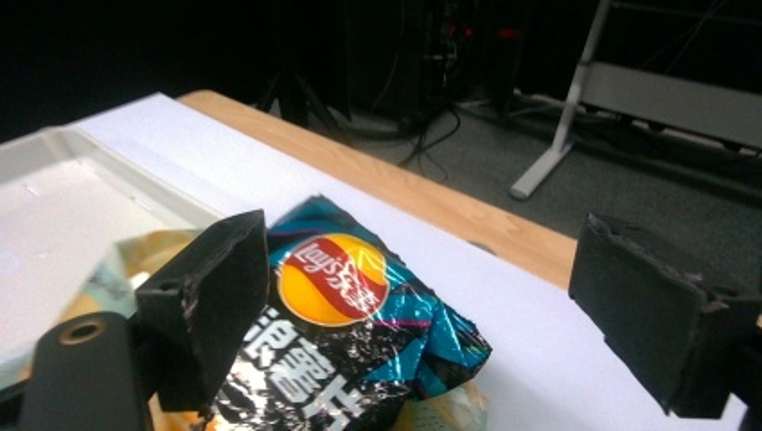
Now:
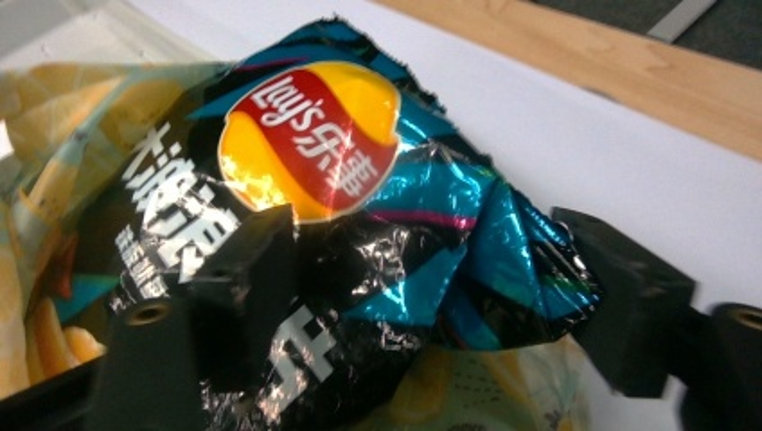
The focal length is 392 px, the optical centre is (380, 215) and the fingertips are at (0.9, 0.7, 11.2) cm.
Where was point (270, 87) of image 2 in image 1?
[304, 249]
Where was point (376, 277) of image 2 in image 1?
[383, 357]
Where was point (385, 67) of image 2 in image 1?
[363, 234]
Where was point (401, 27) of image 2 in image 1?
[352, 195]
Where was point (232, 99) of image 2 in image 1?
[279, 256]
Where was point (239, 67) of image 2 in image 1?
[274, 233]
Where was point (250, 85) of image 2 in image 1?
[288, 246]
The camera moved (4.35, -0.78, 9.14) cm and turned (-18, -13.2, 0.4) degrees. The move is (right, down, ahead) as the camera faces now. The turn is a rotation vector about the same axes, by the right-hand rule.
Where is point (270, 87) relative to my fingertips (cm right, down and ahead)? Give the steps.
In image 1: (304, 249)
Lens distortion: small
Corrected for the turn = (304, 249) rotated by (18, 13.2, -0.4) degrees = (395, 124)
Parallax in x = 395 - 270 = 125 px
Pixels from centre = 395 - 380 = 15 px
Depth = (focal length · move right - pixels from centre · move ahead) / parallax = (392 · 4.35 - 15 · 9.14) / 125 = (1705.2 - 137.1) / 125 = 1568.1 / 125 = 12.5 cm
Right of the camera = (x - centre x) · depth / focal length = (270 - 380) · 12.5 / 392 = -3.5 cm
Down from the camera = (y - centre y) · depth / focal length = (87 - 215) · 12.5 / 392 = -4.1 cm
From the fingertips = (right, down, depth) - fingertips = (-3.5, -4.1, 12.5) - (0.9, 0.7, 11.2) = (-4.4, -4.8, 1.3) cm
Is that point where the fingertips would close? no
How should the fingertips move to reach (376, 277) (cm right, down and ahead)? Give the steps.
In image 1: (383, 357)
Lens distortion: small
Corrected for the turn = (383, 357) rotated by (18, 13.2, -0.4) degrees = (473, 229)
Parallax in x = 473 - 376 = 97 px
Pixels from centre = 473 - 380 = 93 px
Depth = (focal length · move right - pixels from centre · move ahead) / parallax = (392 · 4.35 - 93 · 9.14) / 97 = (1705.2 - 850.02) / 97 = 855.18 / 97 = 8.8 cm
Right of the camera = (x - centre x) · depth / focal length = (376 - 380) · 8.8 / 392 = -0.1 cm
Down from the camera = (y - centre y) · depth / focal length = (277 - 215) · 8.8 / 392 = 1.4 cm
From the fingertips = (right, down, depth) - fingertips = (-0.1, 1.4, 8.8) - (0.9, 0.7, 11.2) = (-1.0, 0.7, -2.4) cm
Is that point where the fingertips would close? yes
